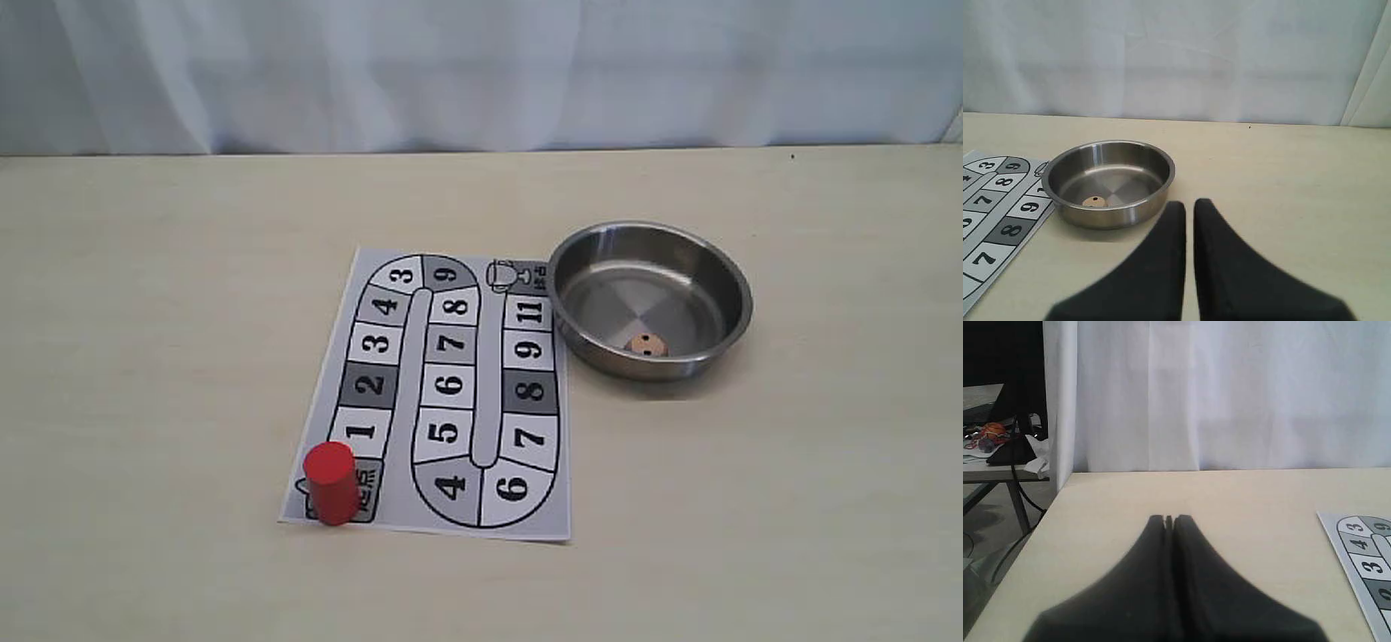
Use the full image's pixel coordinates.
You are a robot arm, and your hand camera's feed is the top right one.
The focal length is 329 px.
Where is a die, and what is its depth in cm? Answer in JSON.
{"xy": [1094, 201], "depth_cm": 42.0}
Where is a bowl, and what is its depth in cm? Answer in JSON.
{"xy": [1117, 215], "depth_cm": 39.1}
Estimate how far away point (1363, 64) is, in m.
0.653
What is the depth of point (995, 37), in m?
0.654
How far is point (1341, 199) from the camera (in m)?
0.484
